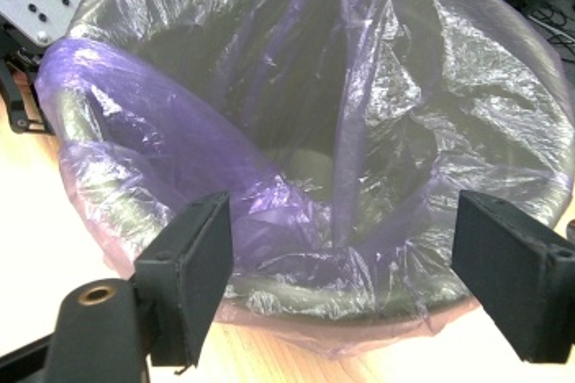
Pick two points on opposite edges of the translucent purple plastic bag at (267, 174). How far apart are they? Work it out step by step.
Real size ≈ 18.2 cm
Edge pixels: (61, 174), (574, 174)
Size in the image = 574 - 61 = 513 px
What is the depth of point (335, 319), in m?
0.104
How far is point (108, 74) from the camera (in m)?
0.132
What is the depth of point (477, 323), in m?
0.308
